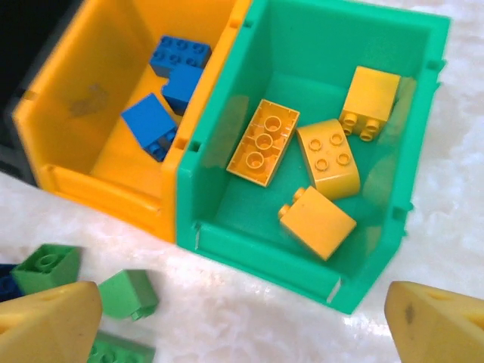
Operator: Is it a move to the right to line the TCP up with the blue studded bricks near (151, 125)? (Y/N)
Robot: N
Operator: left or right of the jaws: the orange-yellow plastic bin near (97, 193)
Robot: Left
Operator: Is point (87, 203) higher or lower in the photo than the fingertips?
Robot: Higher
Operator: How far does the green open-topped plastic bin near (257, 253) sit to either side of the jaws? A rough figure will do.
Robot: 1cm to the right
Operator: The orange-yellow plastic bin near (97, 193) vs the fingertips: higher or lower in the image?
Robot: Higher
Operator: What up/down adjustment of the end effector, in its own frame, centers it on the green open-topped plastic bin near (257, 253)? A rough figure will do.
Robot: 5cm down
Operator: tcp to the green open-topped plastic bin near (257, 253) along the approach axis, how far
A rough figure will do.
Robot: Approx. 8cm
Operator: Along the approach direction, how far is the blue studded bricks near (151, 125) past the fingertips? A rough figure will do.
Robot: Approx. 16cm
